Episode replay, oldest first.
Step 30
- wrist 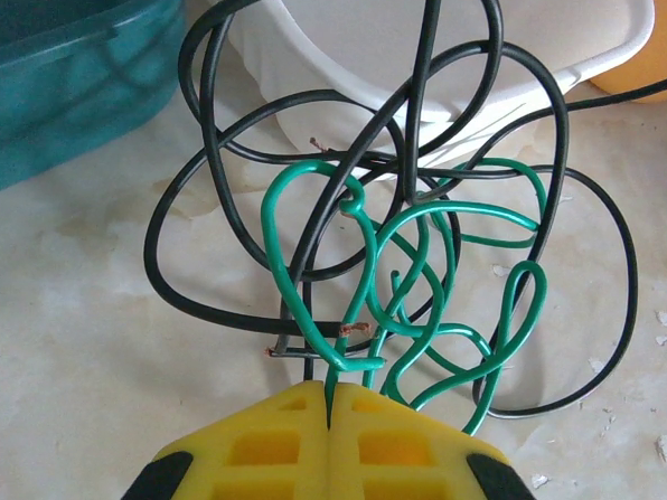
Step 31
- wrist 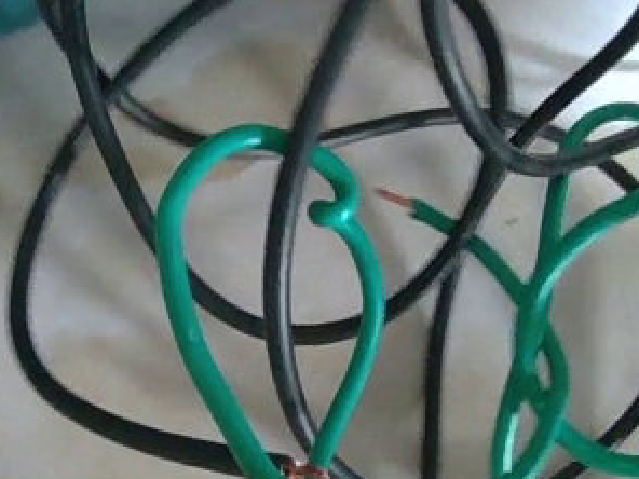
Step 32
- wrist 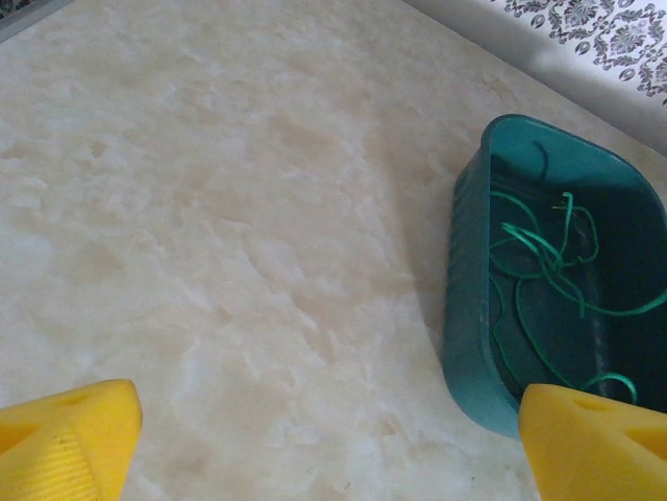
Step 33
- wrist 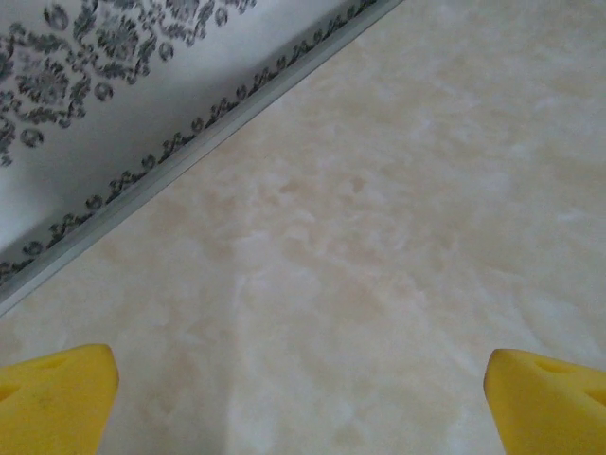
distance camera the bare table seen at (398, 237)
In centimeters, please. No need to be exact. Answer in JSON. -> {"result_cm": 24}
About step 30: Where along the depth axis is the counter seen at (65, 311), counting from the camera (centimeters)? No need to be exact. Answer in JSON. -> {"result_cm": 15}
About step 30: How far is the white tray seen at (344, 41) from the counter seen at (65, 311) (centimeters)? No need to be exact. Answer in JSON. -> {"result_cm": 17}
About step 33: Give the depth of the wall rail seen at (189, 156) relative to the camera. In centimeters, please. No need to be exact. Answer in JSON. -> {"result_cm": 30}
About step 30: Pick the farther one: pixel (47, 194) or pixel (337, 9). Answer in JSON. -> {"result": "pixel (337, 9)"}
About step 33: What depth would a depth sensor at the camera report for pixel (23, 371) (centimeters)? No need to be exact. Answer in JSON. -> {"result_cm": 8}
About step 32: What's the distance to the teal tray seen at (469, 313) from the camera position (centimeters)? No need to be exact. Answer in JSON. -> {"result_cm": 24}
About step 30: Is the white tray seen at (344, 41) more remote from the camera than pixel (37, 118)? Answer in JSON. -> {"result": true}
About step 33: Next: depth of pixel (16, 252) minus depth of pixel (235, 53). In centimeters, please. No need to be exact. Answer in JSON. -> {"result_cm": -6}
